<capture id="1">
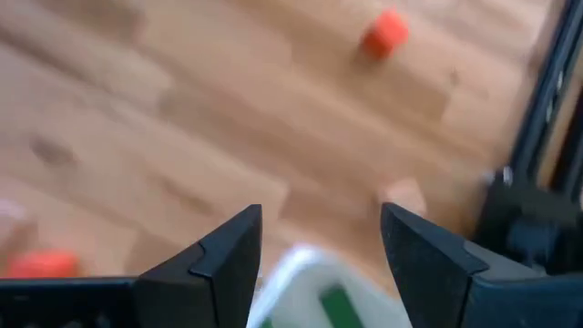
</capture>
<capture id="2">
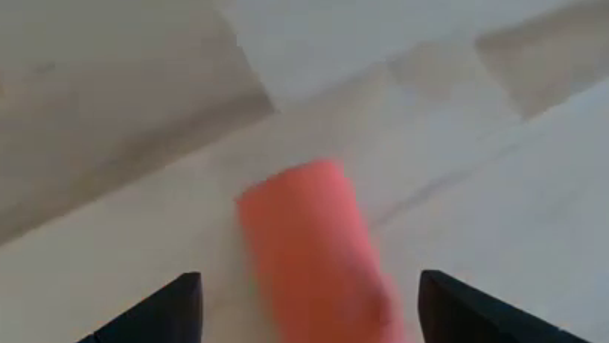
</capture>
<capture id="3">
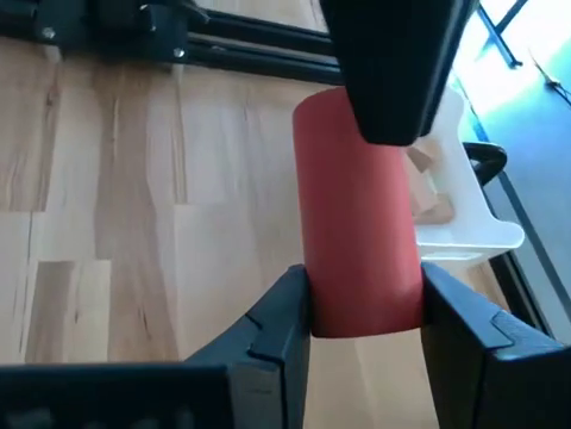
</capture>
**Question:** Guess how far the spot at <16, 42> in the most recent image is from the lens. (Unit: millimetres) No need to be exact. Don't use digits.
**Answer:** Three hundred seventy-one millimetres

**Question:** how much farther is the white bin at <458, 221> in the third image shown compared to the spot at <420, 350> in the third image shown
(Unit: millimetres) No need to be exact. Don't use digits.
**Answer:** Sixty-four millimetres

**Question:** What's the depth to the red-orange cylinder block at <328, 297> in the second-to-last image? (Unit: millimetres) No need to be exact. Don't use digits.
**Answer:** One hundred twenty-five millimetres

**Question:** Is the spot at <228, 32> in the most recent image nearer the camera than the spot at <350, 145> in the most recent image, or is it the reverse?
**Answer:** The spot at <350, 145> in the most recent image

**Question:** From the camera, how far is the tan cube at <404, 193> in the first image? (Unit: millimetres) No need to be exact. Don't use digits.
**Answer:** Two hundred seventy-three millimetres

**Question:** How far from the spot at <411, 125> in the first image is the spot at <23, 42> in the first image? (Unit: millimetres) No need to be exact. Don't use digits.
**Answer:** Three hundred seventy-seven millimetres

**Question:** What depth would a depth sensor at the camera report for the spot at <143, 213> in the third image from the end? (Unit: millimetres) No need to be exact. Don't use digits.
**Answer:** Two hundred sixty-six millimetres

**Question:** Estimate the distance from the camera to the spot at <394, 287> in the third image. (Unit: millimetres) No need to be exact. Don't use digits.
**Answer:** Eighty-seven millimetres

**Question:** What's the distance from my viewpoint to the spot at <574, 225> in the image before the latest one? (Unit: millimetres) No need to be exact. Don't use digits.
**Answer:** One hundred fifty-nine millimetres

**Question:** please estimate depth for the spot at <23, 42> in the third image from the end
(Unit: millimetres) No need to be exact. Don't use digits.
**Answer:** Two hundred sixty-three millimetres

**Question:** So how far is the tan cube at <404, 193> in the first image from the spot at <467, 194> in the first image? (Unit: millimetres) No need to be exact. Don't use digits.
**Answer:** Ninety-four millimetres

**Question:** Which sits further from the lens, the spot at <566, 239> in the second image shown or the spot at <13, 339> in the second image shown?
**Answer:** The spot at <566, 239> in the second image shown

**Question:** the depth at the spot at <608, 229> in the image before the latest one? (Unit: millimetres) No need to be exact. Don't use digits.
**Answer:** One hundred sixty millimetres

